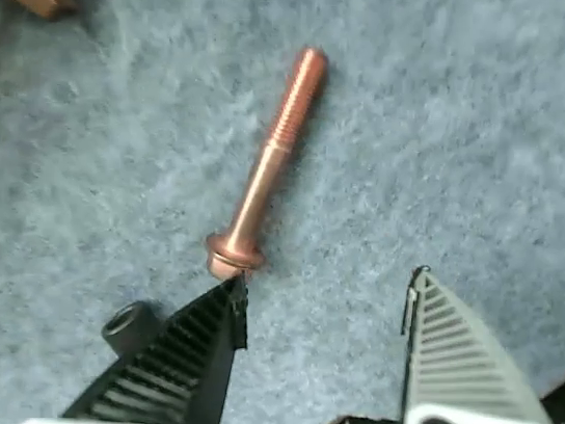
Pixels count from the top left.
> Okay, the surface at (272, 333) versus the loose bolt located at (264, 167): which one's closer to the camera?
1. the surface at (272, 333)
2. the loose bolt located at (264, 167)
2. the loose bolt located at (264, 167)
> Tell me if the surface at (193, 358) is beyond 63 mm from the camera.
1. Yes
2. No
1. Yes
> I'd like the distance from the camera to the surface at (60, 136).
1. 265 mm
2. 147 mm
2. 147 mm
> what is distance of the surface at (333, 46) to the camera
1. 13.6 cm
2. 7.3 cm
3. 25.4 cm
1. 13.6 cm
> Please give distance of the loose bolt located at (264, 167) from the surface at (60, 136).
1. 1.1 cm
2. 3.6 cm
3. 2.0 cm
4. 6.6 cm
4. 6.6 cm
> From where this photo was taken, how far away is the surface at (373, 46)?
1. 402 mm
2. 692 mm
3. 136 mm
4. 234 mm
3. 136 mm
